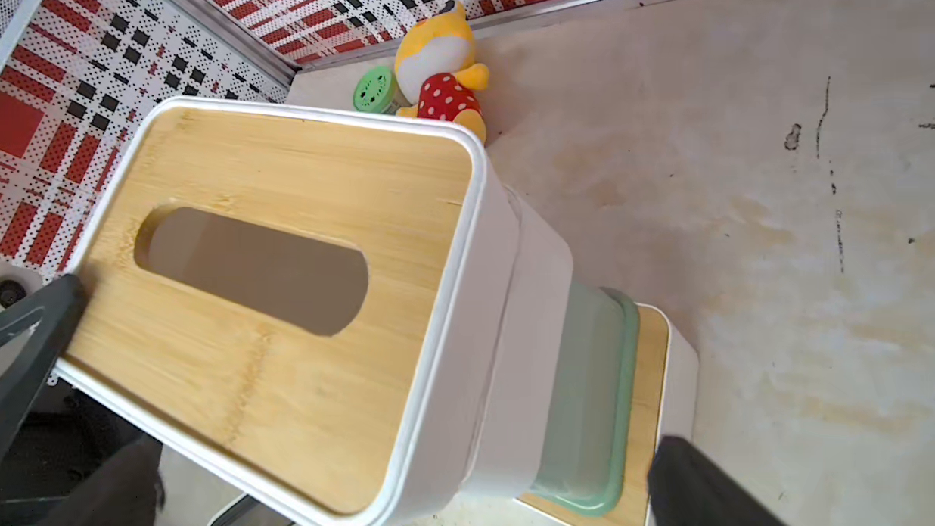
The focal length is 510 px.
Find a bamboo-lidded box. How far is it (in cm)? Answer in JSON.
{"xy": [319, 388], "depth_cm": 16.5}
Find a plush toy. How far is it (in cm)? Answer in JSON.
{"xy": [435, 66], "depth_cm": 58.6}
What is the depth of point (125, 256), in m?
0.217
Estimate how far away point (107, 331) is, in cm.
20.6
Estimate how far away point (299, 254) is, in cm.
18.5
